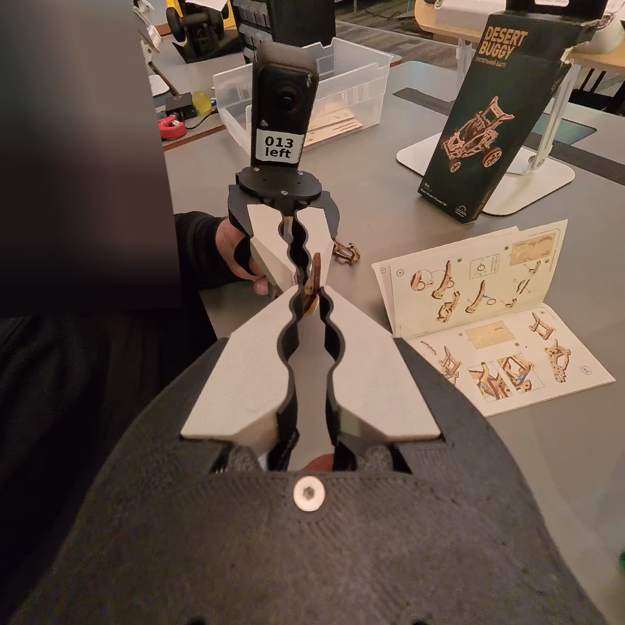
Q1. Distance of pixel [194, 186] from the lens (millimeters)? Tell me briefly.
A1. From the viewpoint of this photo, pixel [194, 186] is 497 millimetres away.

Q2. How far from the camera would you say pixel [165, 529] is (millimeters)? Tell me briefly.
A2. The distance between the lens and pixel [165, 529] is 45 millimetres.

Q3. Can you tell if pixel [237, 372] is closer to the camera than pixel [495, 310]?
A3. Yes

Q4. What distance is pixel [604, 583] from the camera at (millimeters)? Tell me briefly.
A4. Measured from the camera, pixel [604, 583] is 167 millimetres away.

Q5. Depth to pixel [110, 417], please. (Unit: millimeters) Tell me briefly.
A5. Pixel [110, 417] lies at roughly 274 millimetres from the camera.

